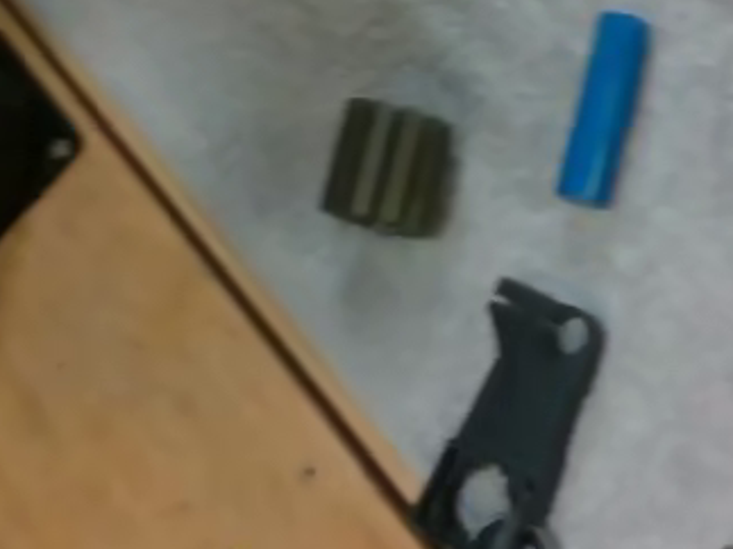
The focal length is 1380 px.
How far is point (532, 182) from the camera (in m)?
0.484
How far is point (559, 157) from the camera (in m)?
0.481
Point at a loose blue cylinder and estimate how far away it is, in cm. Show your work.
Position in the image: (604, 105)
Opposite edges: (581, 202), (629, 15)
Apparent size = √((629 - 581)² + (202 - 15)²) = 193 px
Physical size ≈ 6.5 cm
Distance from the camera = focal length · physical size / apparent size = 1380 · 6.5 / 193 = 46.5 cm
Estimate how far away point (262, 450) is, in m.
0.509
